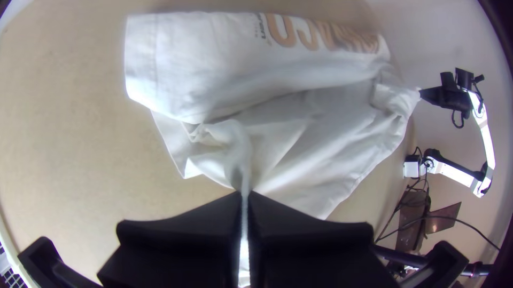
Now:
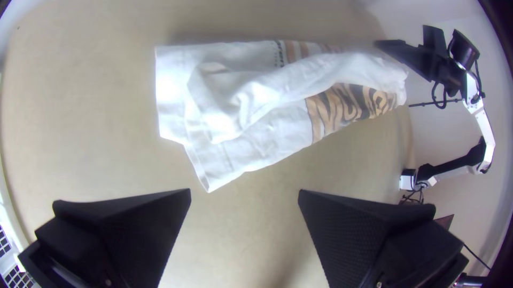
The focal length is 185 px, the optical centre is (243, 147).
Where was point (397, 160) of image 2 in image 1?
[399, 145]
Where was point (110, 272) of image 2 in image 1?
on the gripper
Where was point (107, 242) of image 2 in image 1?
on the gripper
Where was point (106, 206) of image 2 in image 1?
on the gripper
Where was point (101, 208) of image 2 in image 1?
on the gripper
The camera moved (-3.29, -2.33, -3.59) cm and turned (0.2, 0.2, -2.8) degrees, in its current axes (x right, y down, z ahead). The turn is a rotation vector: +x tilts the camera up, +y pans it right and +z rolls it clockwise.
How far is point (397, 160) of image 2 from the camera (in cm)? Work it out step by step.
Same point in image 1: (399, 145)
Lens distortion: too large to triangulate
Depth: about 45.8 cm
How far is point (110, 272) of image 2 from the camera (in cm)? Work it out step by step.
Same point in image 1: it moves with the camera, so can't triangulate
Depth: about 3.7 cm
